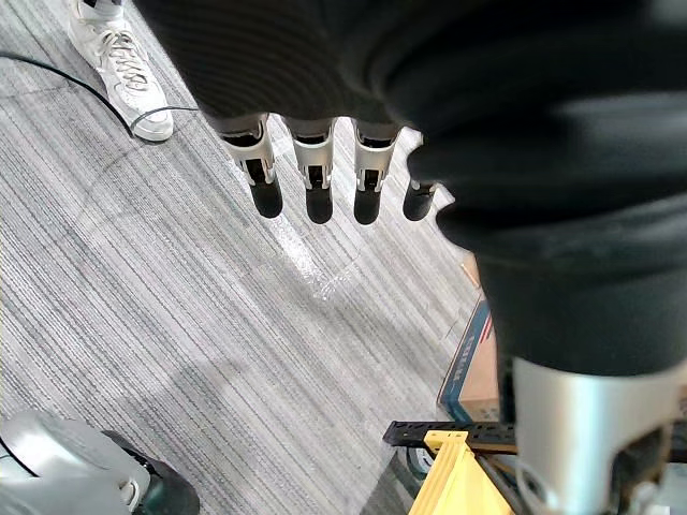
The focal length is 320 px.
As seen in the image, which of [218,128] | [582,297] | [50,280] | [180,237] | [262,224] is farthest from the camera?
[262,224]

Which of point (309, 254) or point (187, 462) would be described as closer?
point (187, 462)

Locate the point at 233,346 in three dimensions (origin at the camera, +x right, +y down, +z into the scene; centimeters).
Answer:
(-20.8, 13.6, 56.6)

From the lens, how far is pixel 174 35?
0.062 meters

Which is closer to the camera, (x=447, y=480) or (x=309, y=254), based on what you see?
(x=447, y=480)

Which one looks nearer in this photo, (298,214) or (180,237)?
(180,237)

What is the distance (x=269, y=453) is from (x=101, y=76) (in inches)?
28.35

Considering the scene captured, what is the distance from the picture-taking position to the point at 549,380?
2.30 inches

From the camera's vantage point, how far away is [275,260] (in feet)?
2.162

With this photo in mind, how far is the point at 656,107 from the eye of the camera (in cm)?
4.0

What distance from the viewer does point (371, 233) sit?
86.4cm

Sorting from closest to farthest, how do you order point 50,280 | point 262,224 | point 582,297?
point 582,297
point 50,280
point 262,224

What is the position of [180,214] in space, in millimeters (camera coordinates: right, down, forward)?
(-308, -97, 582)

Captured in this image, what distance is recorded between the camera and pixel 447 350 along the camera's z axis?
87.2 cm

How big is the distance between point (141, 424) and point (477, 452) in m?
0.521

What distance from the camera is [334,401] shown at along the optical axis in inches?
24.73

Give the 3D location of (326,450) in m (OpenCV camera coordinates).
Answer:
(-0.046, 0.332, 0.591)

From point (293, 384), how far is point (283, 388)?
19 millimetres

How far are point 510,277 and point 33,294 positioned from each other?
0.625 metres

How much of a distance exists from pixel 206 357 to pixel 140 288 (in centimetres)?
15.4

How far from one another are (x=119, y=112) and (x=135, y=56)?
0.351ft

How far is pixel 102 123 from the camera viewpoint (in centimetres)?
55.8

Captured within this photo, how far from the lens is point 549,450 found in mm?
63
